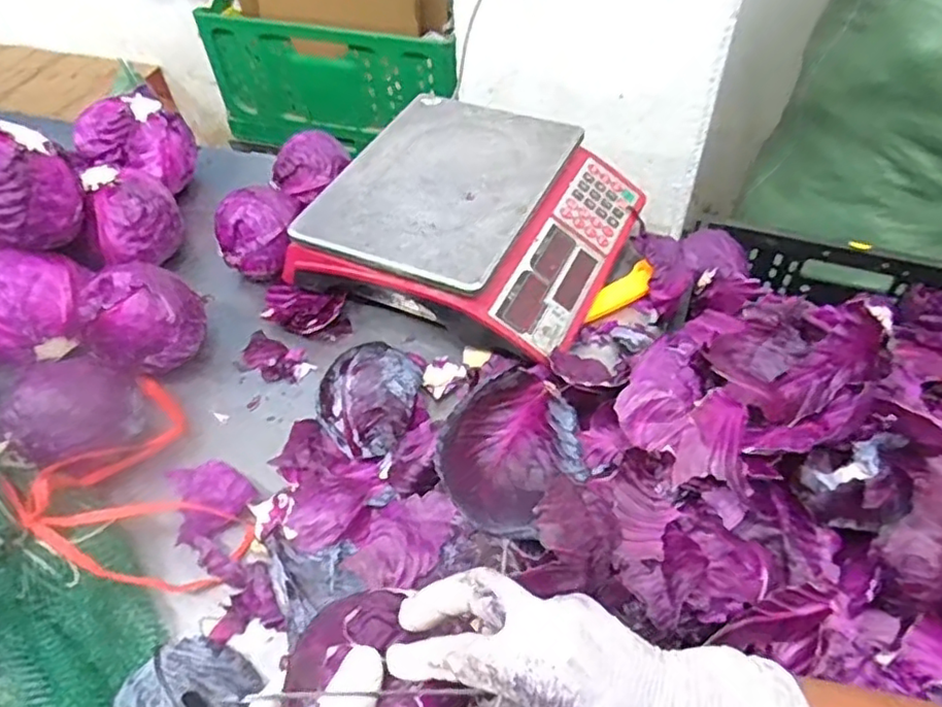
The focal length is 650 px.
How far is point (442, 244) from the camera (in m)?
0.674
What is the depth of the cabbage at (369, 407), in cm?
60.4
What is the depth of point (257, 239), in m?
0.695
